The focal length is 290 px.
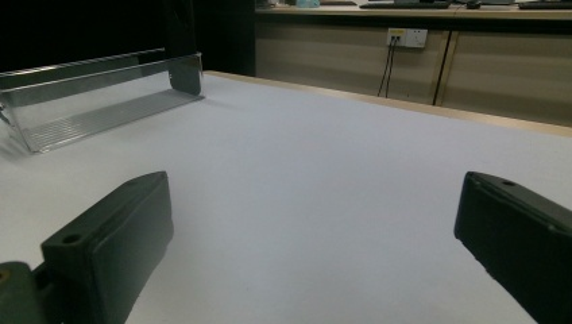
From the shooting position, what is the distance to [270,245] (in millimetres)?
206

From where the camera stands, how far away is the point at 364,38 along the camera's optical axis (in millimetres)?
1464

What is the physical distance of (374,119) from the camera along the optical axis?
1.312ft

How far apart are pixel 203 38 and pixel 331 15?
67.1 cm

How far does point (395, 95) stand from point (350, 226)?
1459 mm

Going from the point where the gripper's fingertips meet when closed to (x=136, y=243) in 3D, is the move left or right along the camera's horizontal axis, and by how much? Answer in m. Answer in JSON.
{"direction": "left", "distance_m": 0.045}

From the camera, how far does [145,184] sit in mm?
81

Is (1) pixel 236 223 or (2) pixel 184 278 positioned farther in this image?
(1) pixel 236 223

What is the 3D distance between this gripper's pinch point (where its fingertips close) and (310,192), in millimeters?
149

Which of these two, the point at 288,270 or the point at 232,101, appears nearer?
the point at 288,270

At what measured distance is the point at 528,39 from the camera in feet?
3.848

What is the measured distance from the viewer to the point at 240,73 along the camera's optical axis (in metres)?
1.491

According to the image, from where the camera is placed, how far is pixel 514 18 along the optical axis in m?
1.078

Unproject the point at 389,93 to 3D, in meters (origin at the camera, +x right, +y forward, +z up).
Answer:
(0.544, 1.534, 0.355)

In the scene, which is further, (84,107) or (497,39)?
(497,39)

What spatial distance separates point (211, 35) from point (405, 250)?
1.309m

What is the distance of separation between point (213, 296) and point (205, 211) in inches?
3.18

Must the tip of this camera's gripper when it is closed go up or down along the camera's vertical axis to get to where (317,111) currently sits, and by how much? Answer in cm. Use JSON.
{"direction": "up", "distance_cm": 8.0}

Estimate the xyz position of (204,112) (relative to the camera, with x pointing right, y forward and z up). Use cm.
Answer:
(-12.1, 43.7, 7.3)

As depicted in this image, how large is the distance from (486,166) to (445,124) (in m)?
0.104

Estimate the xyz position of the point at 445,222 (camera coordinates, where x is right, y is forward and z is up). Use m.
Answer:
(0.121, 0.221, -0.046)

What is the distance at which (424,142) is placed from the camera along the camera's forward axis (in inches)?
13.20

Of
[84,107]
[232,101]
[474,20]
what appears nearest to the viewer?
[84,107]

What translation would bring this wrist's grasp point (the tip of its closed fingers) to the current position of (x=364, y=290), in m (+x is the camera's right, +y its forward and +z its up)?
(0.038, 0.061, -0.070)

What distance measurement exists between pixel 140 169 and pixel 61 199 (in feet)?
0.230

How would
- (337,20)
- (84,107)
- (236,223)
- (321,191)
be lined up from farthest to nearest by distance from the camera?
1. (337,20)
2. (84,107)
3. (321,191)
4. (236,223)

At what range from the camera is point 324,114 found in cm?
42.2
